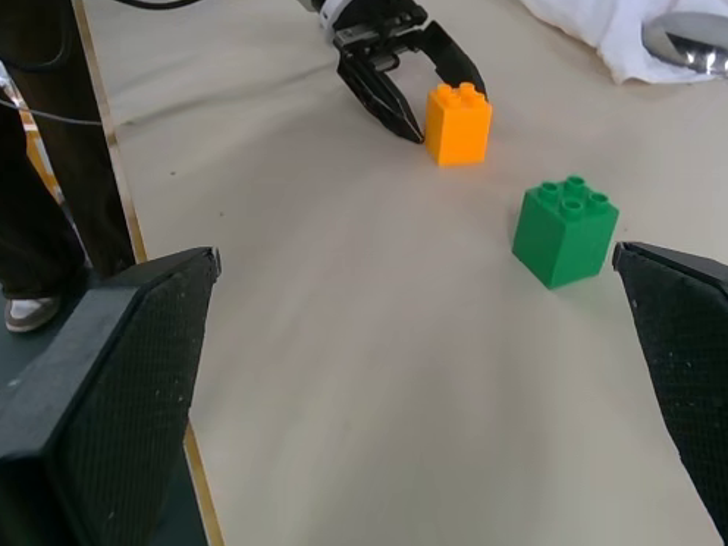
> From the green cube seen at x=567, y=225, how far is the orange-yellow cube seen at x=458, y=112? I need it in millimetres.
117
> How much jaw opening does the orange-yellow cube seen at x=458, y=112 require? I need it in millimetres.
40
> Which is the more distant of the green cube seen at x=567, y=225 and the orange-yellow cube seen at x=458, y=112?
orange-yellow cube
